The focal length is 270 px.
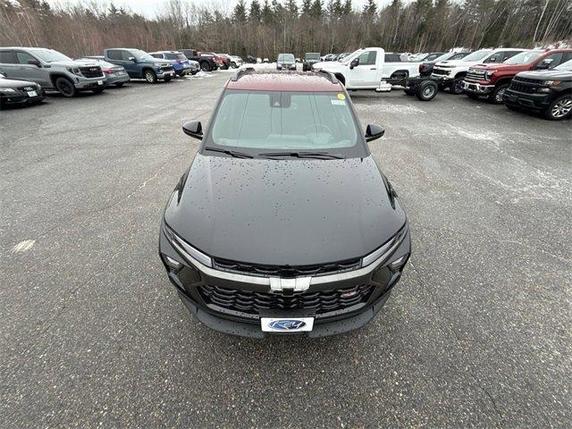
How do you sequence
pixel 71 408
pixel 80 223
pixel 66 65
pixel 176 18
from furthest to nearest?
pixel 176 18, pixel 66 65, pixel 80 223, pixel 71 408

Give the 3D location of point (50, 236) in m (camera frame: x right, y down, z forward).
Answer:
(-2.74, 0.25, 3.19)

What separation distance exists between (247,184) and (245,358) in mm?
1251

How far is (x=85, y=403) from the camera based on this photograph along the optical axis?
167 cm

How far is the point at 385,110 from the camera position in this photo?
10.3 metres

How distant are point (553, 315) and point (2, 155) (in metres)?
8.98

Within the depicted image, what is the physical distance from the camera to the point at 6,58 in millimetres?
10914

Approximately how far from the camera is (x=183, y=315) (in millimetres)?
2236

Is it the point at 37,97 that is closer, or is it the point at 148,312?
the point at 148,312

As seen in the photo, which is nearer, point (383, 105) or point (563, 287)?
point (563, 287)

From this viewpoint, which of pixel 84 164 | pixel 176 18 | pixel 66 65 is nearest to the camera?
pixel 84 164

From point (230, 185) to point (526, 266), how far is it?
10.2 ft

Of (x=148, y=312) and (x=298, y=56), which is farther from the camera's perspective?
(x=298, y=56)

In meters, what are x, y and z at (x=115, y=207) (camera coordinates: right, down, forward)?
(-2.35, -0.09, 3.79)

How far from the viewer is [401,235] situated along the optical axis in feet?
6.16

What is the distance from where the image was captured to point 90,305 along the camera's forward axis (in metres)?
2.32

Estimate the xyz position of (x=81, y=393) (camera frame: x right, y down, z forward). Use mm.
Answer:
(-1279, 1122, 1716)

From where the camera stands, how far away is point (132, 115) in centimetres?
912

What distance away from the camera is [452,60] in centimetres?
1472

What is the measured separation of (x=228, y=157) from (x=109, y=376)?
1.80m

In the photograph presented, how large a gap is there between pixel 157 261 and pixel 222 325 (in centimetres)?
143

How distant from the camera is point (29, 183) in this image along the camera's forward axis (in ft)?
14.6

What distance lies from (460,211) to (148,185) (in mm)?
4704
